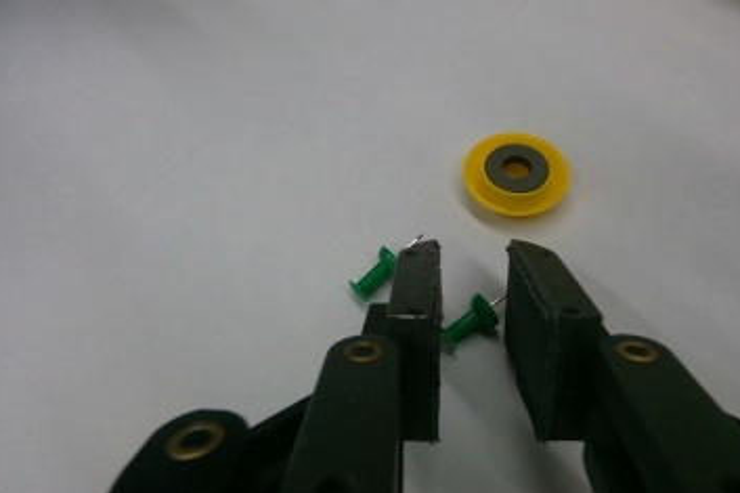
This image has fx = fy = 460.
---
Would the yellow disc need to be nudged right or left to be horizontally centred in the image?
Left
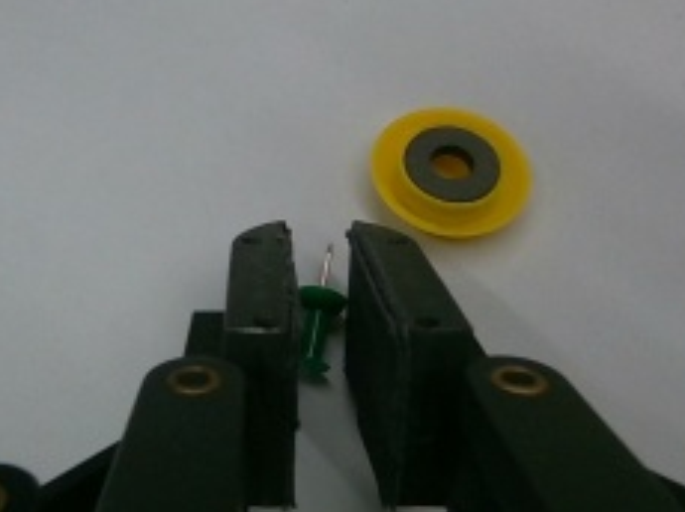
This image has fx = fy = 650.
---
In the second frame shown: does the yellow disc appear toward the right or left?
Right
